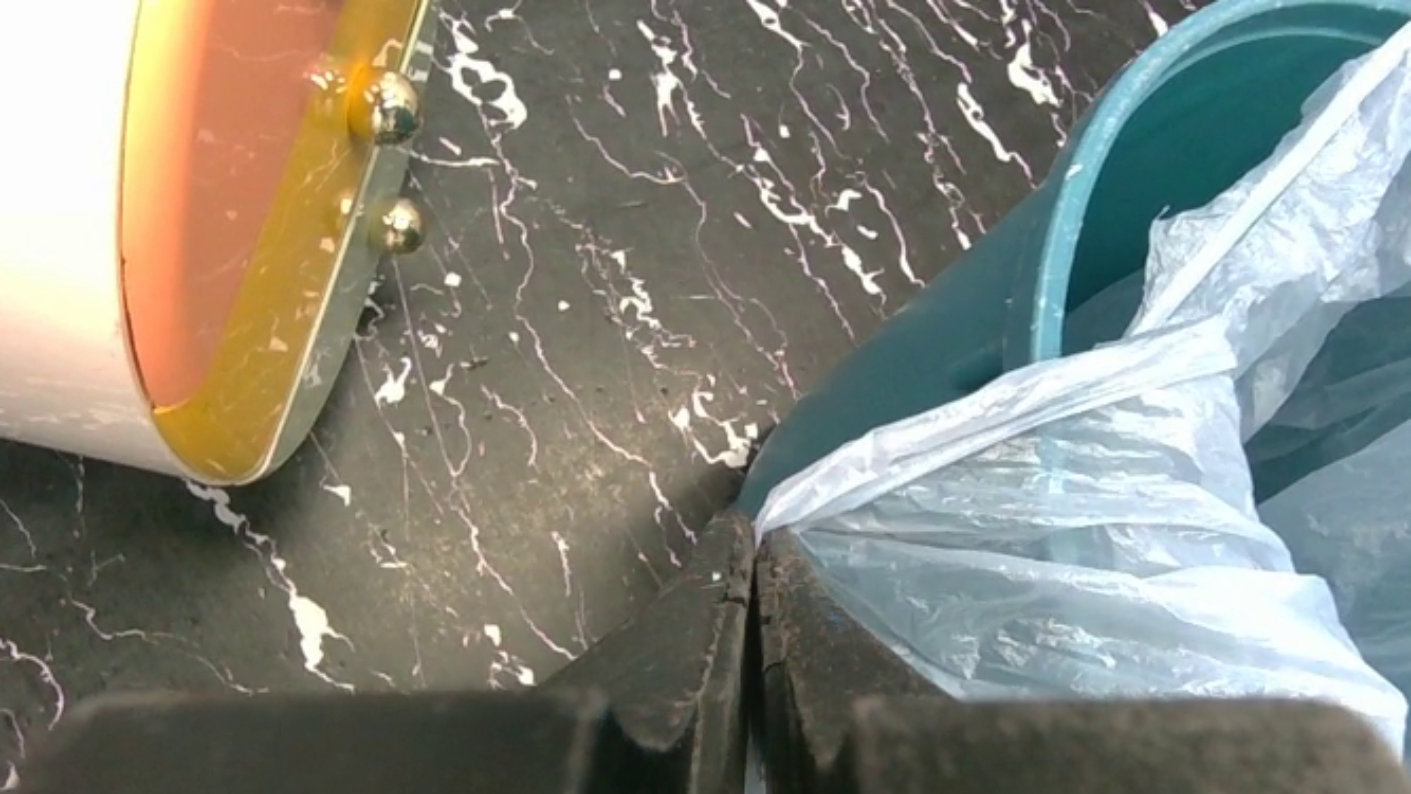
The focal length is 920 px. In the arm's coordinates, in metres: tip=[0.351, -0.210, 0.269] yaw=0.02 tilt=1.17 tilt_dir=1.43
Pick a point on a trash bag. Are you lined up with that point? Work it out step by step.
Trash bag: at (1384, 365)
Going straight down, the gripper lands at: (536, 620)
Gap right in the picture ≈ 0.204 m
Gap up in the picture ≈ 0.064 m
Picture right, in the arm's axes = (cos(yaw), sin(yaw)) = (cos(0.02), sin(0.02)) = (1.000, 0.020)
Picture up, in the arm's axes = (-sin(yaw), cos(yaw)) = (-0.020, 1.000)
Move = gap right · picture right + gap up · picture up = 0.204 · (1.000, 0.020) + 0.064 · (-0.020, 1.000) = (0.203, 0.068) m
Goal = tip + move = (0.351, -0.210) + (0.203, 0.068) = (0.554, -0.142) m
Length of the move = √(0.203² + 0.068²) = 0.214 m
Lined up (within 0.02 m)? 0.214 ≥ 0.02, so no
